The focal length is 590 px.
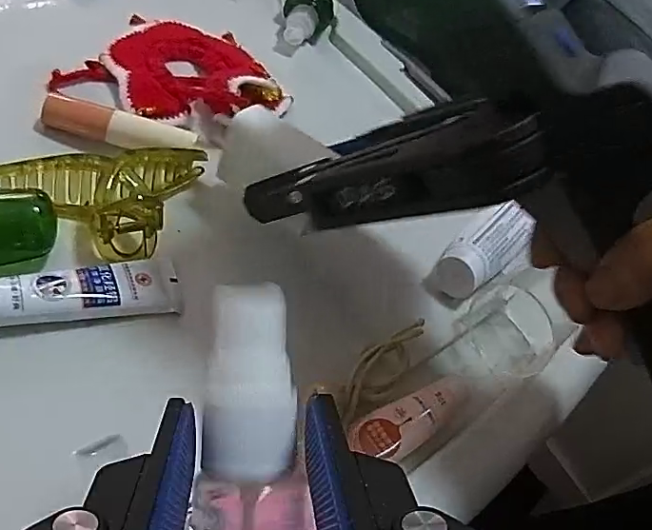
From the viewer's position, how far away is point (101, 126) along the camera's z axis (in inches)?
10.80

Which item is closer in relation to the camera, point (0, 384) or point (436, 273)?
point (0, 384)

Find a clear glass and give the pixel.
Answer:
(506, 336)

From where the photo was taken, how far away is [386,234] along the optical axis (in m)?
0.315

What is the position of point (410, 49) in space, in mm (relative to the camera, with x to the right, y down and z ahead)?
(77, -187, 487)

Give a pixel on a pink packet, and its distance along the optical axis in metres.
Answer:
(408, 418), 0.234 metres

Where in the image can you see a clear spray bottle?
(243, 418)

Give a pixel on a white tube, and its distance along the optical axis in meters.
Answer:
(31, 297), 0.199 meters

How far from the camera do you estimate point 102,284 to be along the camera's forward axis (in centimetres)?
21.7

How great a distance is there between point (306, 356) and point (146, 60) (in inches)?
7.89

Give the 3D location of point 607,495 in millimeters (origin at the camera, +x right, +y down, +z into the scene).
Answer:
(292, 228, 512)

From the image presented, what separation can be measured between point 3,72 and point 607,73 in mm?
301

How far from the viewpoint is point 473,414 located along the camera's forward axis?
25.7 cm

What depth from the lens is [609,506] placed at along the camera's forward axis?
0.443 meters

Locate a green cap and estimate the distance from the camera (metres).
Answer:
[4, 234], 0.207 metres

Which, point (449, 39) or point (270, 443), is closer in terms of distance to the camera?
point (270, 443)

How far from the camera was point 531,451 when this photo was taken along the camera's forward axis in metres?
0.260

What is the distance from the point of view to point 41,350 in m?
0.201

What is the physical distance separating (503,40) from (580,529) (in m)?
0.464

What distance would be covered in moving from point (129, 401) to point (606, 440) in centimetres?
47.4

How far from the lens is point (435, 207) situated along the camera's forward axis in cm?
17.1

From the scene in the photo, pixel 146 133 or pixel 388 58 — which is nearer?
pixel 146 133
